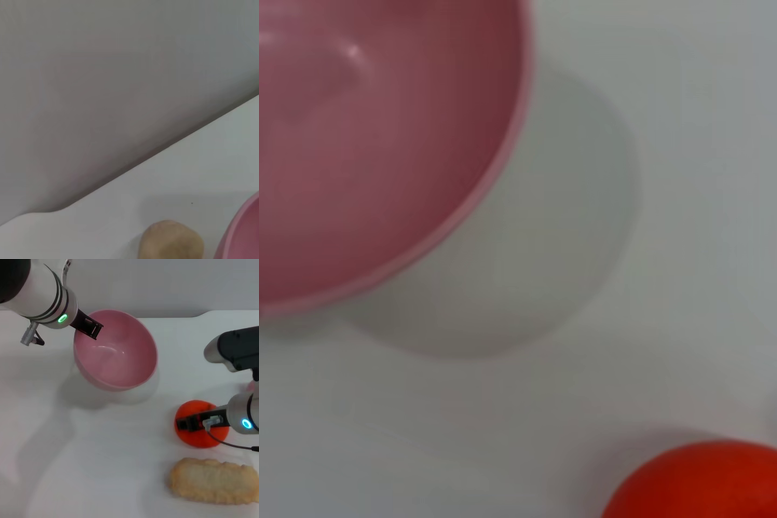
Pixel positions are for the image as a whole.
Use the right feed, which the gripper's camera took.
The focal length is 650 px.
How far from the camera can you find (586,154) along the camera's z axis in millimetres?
287

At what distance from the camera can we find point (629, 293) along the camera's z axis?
9.72 inches

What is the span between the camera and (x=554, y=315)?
0.808 ft

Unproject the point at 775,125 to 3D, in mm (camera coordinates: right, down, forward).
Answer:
(109, -56, 279)

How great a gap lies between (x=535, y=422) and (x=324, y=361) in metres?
0.085

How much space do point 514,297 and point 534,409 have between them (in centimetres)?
4.6

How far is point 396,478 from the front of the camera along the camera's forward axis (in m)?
0.221

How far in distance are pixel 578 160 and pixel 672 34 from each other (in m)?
0.088

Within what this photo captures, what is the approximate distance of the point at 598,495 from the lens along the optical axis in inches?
8.29

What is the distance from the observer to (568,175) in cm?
28.2

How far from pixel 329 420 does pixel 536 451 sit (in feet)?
0.249

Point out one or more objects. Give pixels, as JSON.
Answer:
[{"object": "orange", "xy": [735, 484]}]

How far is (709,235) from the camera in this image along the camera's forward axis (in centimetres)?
25.5

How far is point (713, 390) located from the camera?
0.223 meters

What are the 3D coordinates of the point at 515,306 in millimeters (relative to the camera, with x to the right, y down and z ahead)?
(-1, 18, 251)
